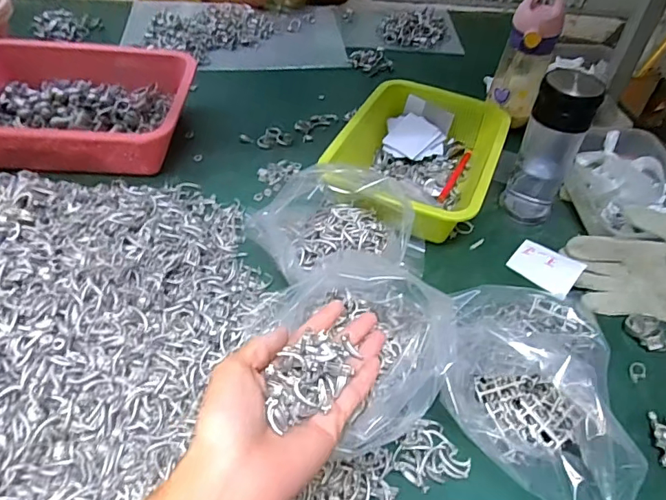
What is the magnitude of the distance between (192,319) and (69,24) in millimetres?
701

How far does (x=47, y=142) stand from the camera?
607 millimetres

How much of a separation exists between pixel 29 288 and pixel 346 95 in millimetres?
540

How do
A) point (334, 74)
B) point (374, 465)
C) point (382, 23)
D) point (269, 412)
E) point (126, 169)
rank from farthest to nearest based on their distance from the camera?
point (382, 23) → point (334, 74) → point (126, 169) → point (374, 465) → point (269, 412)

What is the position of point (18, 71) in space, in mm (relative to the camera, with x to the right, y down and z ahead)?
(-440, -251, 715)

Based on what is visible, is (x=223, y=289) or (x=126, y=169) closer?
(x=223, y=289)

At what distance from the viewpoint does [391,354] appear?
0.418 m

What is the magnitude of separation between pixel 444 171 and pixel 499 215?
9.6cm

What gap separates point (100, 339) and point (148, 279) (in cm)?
6.9

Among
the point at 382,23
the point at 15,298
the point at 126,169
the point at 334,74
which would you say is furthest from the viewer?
the point at 382,23

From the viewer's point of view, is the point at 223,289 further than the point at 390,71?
No

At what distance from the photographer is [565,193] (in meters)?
0.659

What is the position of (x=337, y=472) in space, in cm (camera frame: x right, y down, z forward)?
(0.4, 17.5, 38.5)

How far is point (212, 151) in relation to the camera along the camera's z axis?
69.3 centimetres

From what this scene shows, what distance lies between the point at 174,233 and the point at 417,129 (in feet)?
1.219

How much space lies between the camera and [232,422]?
0.248 metres

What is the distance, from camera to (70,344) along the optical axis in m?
0.429

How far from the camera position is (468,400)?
0.432 m

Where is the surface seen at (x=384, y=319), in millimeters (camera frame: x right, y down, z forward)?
(47, 64, 445)

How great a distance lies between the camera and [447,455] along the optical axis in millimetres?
406

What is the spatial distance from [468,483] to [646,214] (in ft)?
1.239

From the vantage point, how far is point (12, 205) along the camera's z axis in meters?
0.504

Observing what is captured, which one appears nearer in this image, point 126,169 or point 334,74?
point 126,169
